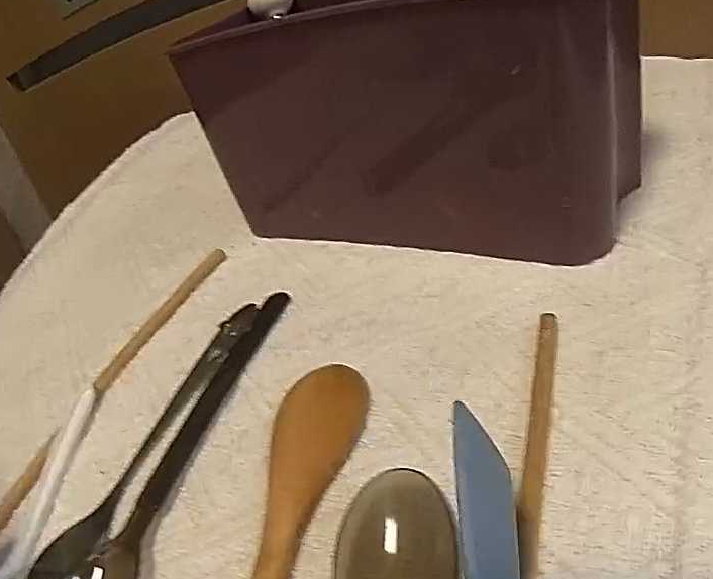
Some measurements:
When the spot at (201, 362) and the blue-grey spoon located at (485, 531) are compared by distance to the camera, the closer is the blue-grey spoon located at (485, 531).
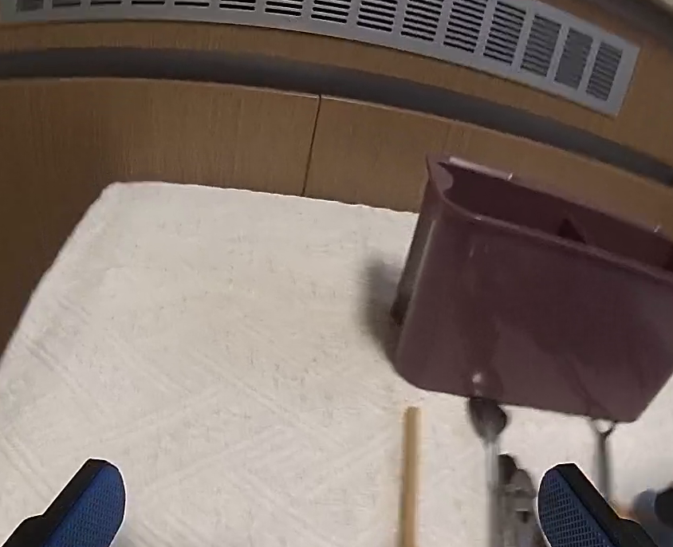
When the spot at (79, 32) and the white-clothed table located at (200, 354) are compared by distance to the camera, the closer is the white-clothed table located at (200, 354).
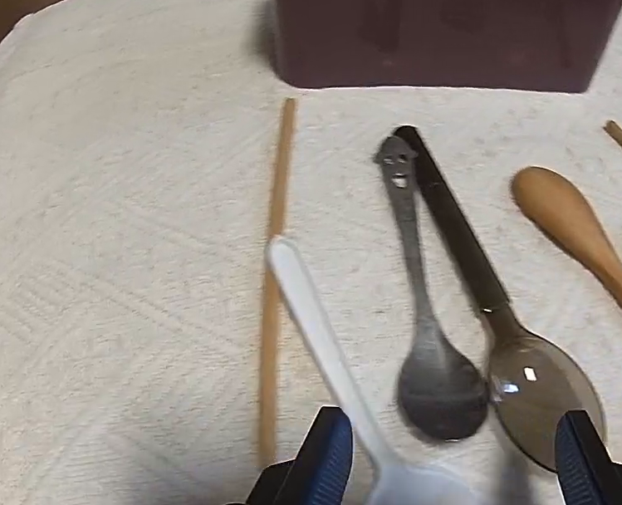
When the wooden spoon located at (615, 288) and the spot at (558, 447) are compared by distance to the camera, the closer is the spot at (558, 447).
